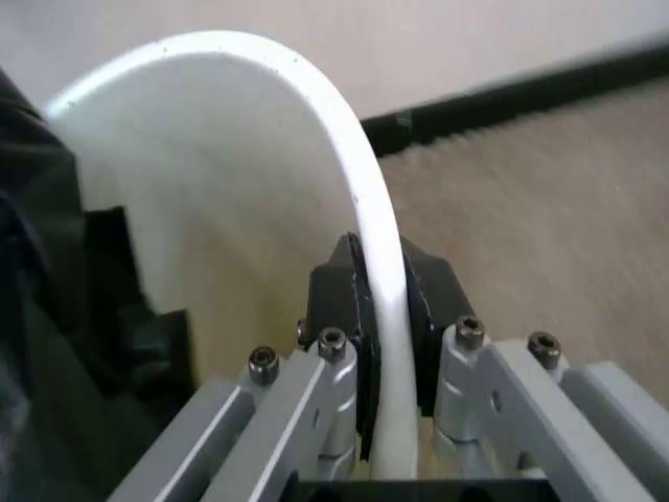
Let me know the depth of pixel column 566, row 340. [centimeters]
32.9

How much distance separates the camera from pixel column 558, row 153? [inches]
15.8

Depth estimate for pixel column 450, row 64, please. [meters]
0.371

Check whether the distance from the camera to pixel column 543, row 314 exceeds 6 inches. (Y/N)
Y

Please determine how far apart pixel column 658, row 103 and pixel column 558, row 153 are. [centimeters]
12.6

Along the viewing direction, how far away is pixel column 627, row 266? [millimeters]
343

